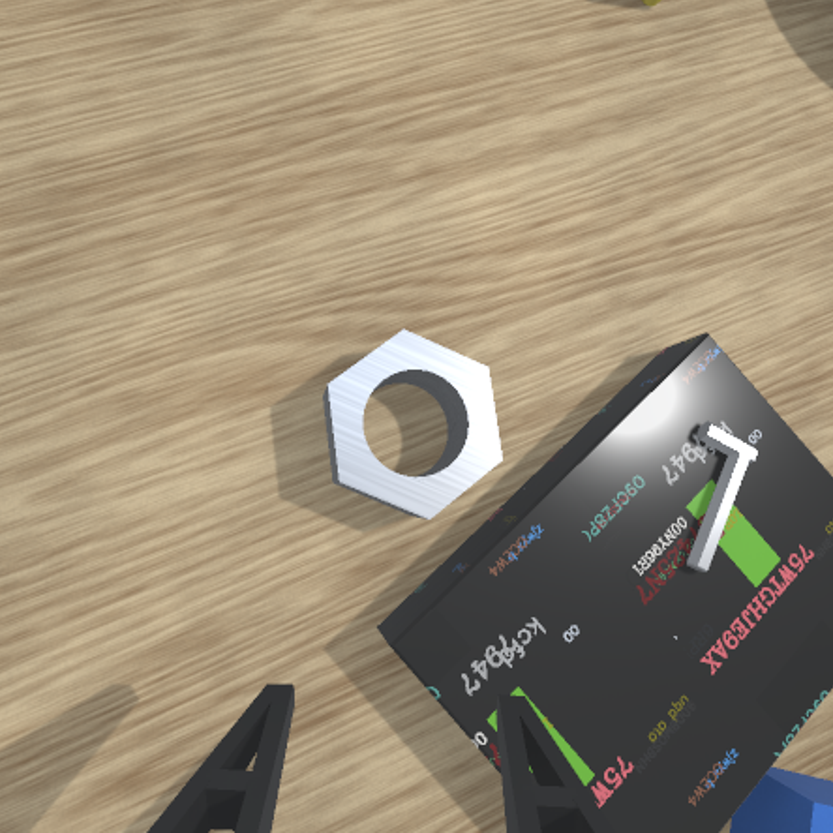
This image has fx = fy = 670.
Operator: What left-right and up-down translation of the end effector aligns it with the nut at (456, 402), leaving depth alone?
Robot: right by 12 mm / up by 23 mm
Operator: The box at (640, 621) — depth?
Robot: 154 mm
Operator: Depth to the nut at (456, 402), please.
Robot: 162 mm
